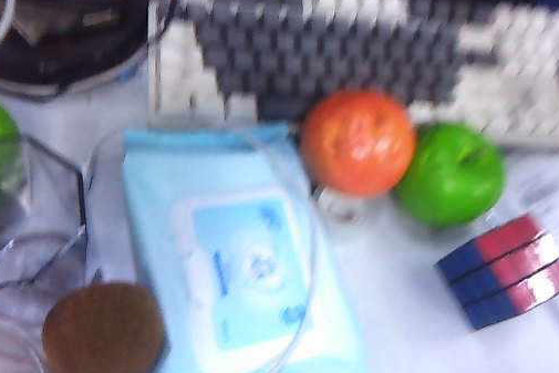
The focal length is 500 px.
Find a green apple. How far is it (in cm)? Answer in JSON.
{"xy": [452, 183], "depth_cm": 35.1}
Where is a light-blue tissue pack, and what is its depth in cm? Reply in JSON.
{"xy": [220, 229], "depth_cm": 31.3}
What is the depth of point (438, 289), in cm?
38.0
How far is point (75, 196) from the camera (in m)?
0.334
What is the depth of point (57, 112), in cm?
36.9
